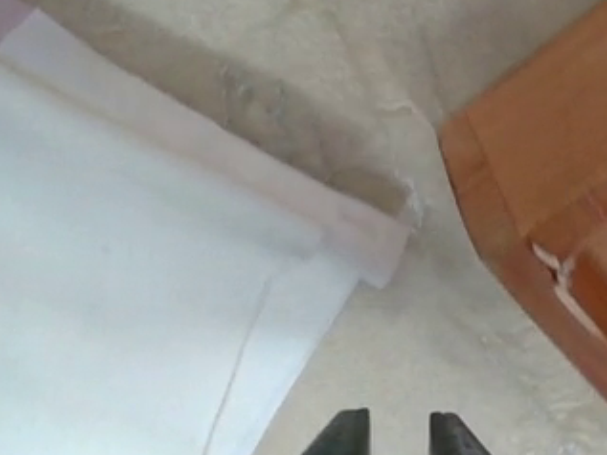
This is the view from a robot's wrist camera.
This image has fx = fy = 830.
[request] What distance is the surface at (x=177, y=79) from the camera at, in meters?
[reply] About 0.15 meters.
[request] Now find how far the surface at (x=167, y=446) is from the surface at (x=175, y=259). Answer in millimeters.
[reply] About 50 millimeters.
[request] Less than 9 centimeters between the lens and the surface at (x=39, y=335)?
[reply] No.
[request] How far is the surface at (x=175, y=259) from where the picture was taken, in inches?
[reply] About 7 inches.
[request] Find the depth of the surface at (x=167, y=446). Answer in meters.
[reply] About 0.19 meters.
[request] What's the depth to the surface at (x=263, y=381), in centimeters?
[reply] About 18 centimeters.
